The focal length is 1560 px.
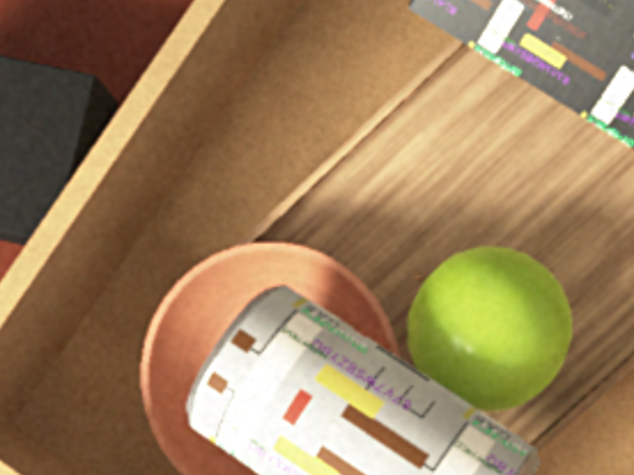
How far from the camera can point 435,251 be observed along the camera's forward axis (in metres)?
0.666

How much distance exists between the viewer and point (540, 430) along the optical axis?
66.2 cm

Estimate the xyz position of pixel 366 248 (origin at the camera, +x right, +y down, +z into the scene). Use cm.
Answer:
(2.1, 0.5, 67.1)

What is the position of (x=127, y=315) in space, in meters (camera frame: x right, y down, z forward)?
(-0.088, 0.036, 0.726)

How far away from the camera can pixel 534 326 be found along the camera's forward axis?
601 mm

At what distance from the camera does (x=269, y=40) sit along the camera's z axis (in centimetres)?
73.3

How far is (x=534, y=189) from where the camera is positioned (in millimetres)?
657

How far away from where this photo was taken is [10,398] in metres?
0.689

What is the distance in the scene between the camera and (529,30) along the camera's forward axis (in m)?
0.611

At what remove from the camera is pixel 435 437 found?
22.21 inches

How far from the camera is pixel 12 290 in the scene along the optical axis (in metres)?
0.612
